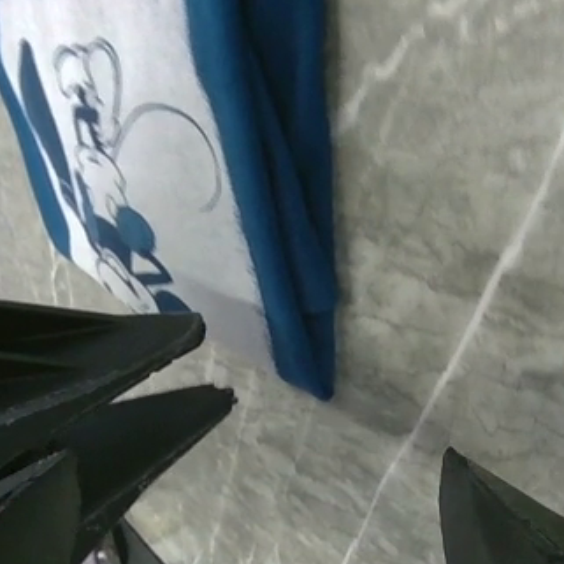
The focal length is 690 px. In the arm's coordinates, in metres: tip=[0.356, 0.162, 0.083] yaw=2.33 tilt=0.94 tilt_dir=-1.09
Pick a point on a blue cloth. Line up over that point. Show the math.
Blue cloth: at (164, 88)
Spot straight below the gripper: (474, 355)
Error right in the image: about -0.105 m
Error up in the image: about 0.050 m
Image right, in the arm's axes = (cos(yaw), sin(yaw)) = (cos(2.33), sin(2.33)) = (-0.688, 0.725)
Image up, in the arm's axes = (-sin(yaw), cos(yaw)) = (-0.725, -0.688)
Move = error right * image right + error up * image up = -0.105 * (-0.688, 0.725) + 0.050 * (-0.725, -0.688) = (0.036, -0.111) m
Goal = tip + move = (0.356, 0.162) + (0.036, -0.111) = (0.392, 0.051) m
Distance to move = sqrt(0.036^2 + (-0.111)^2) = 0.117 m
Lined up before the move (within 0.02 m)? 0.117 >= 0.02, so no
